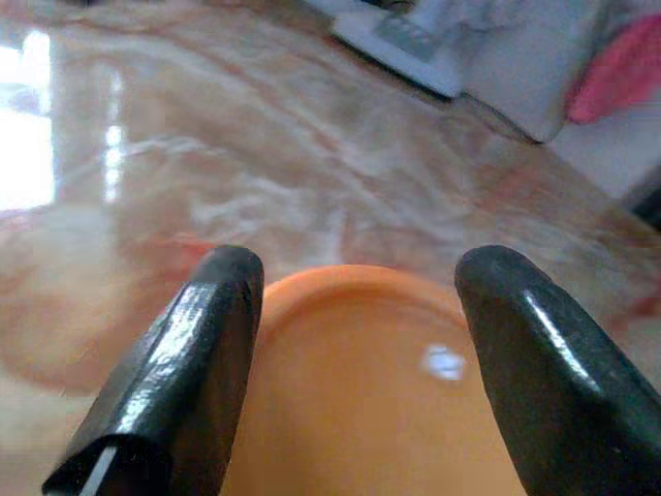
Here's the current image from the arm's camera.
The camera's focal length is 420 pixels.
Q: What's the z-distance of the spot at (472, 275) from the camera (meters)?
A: From the lens, the spot at (472, 275) is about 0.096 m away.
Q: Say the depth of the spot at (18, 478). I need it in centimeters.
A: The spot at (18, 478) is at a depth of 11.5 cm.
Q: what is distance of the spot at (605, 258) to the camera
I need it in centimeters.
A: Measured from the camera, the spot at (605, 258) is 44.1 cm away.
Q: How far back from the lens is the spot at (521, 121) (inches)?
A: From the lens, the spot at (521, 121) is about 32.6 in away.
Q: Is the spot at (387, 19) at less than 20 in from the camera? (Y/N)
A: N
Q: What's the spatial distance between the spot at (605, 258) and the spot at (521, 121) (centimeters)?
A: The estimated distance from the spot at (521, 121) to the spot at (605, 258) is 47.7 cm.
